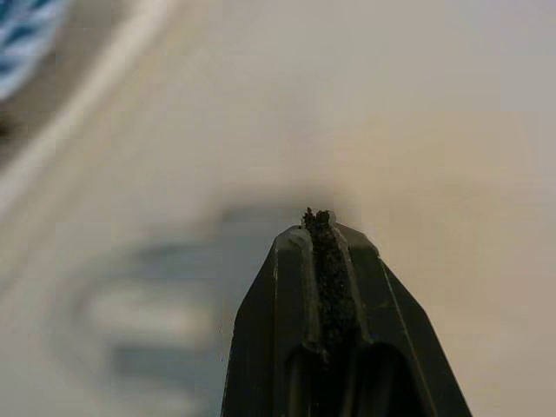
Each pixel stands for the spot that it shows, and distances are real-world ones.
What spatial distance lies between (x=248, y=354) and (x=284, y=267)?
0.064ft

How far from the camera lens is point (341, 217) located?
0.356ft

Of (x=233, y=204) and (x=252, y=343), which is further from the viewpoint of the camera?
(x=233, y=204)

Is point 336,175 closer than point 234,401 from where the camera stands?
No

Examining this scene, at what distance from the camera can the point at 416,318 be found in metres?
0.065

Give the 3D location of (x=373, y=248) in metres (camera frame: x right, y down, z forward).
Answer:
(0.021, 0.009, 0.077)

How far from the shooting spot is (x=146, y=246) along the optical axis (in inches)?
4.54

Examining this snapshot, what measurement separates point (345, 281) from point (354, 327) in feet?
0.034

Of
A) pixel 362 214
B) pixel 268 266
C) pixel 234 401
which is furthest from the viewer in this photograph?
pixel 362 214

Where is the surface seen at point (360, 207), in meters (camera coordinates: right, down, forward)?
(0.026, 0.000, 0.109)

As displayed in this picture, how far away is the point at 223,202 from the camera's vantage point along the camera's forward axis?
4.56 inches

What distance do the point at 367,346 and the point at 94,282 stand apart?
94mm

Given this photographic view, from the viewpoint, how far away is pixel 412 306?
67 mm

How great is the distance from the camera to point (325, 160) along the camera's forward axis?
0.371ft

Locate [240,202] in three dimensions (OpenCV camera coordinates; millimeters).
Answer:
(-12, -1, 115)

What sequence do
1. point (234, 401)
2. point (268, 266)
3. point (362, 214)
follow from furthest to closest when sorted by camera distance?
1. point (362, 214)
2. point (268, 266)
3. point (234, 401)

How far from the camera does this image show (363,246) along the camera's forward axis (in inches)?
3.06

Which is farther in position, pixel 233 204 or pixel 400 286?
pixel 233 204

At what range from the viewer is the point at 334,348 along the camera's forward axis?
60mm

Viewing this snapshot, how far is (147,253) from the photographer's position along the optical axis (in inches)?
4.50

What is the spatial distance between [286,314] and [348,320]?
0.036ft
